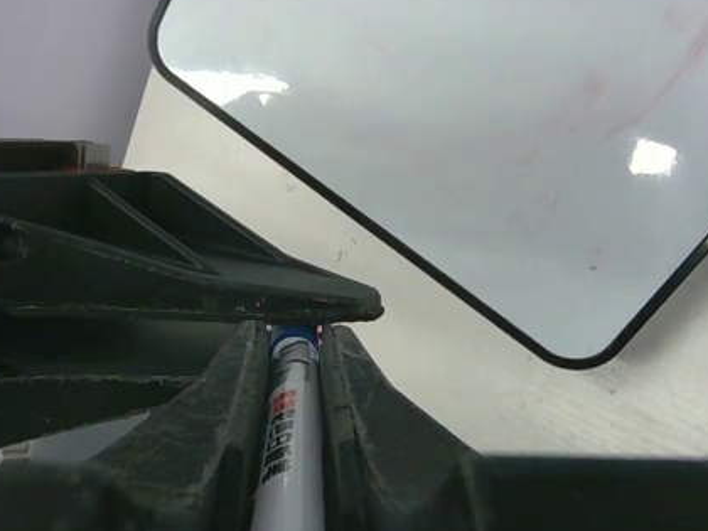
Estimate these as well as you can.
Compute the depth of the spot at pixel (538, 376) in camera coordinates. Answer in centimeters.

41.8 cm

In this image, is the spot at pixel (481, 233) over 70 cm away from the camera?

no

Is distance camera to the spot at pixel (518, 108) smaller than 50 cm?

yes

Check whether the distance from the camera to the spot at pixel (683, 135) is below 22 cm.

no

